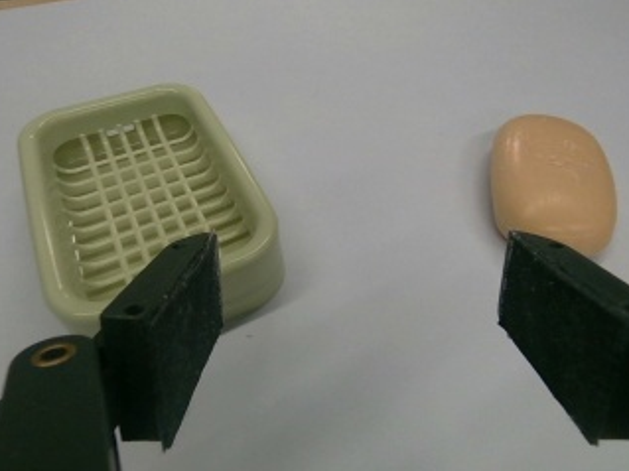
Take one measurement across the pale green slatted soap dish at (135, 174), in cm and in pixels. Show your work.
True size ≈ 8.5 cm
Opposite edges: (33, 231), (261, 191)
Size in pixels = √((261 - 33)² + (231 - 191)²) = 231 px
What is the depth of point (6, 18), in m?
0.312
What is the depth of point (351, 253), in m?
0.194
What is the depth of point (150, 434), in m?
0.070
